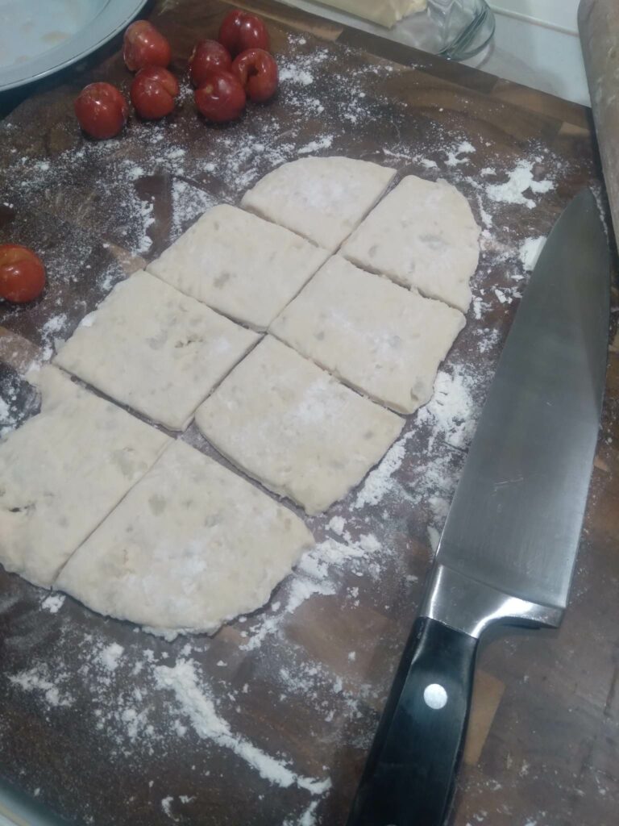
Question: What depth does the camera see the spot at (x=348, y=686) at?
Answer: 13.5 inches

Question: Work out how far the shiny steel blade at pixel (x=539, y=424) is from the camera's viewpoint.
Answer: 14.5 inches

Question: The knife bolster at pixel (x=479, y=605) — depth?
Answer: 13.0 inches

